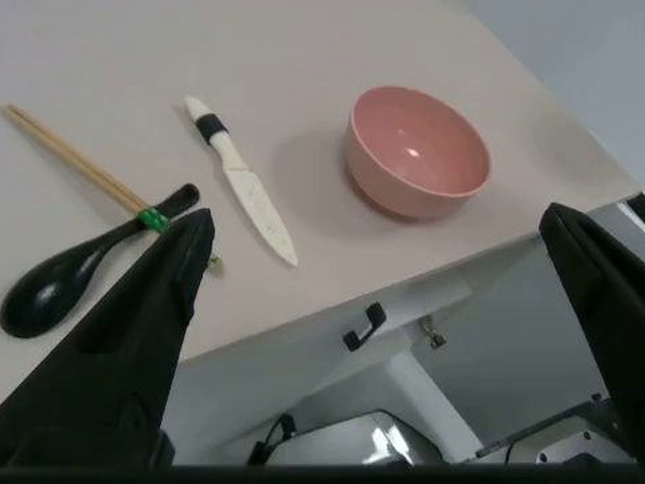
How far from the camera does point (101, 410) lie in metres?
0.071

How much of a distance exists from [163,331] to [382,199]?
0.329m

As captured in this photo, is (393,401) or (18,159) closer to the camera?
(18,159)

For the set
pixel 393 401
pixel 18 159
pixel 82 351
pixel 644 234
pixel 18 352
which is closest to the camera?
pixel 82 351

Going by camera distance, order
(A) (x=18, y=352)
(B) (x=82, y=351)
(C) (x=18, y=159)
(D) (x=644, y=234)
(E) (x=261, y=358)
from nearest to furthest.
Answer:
(B) (x=82, y=351)
(A) (x=18, y=352)
(C) (x=18, y=159)
(E) (x=261, y=358)
(D) (x=644, y=234)

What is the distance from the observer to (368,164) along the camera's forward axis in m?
0.386

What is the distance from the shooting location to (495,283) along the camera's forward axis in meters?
0.862

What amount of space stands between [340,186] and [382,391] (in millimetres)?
855

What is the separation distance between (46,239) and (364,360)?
83.5cm

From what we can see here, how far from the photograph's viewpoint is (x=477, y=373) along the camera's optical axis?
3.237 ft

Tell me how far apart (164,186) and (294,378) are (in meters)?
0.343

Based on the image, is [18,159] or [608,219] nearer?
[18,159]

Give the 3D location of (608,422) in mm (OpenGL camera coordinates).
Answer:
(271, -172, -398)

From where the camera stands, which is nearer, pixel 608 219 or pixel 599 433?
pixel 599 433

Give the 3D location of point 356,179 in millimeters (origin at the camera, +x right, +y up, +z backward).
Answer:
(32, 60, -421)

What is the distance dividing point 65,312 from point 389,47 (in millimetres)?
562

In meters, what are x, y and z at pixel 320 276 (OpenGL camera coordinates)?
(-0.002, -0.030, -0.380)

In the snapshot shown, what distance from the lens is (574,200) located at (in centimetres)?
57.3

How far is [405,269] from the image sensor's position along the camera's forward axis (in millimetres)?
414

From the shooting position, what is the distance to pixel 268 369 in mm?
483

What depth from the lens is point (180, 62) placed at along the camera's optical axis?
19.15 inches

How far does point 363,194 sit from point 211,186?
0.495 ft

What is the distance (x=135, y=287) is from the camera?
0.320 ft
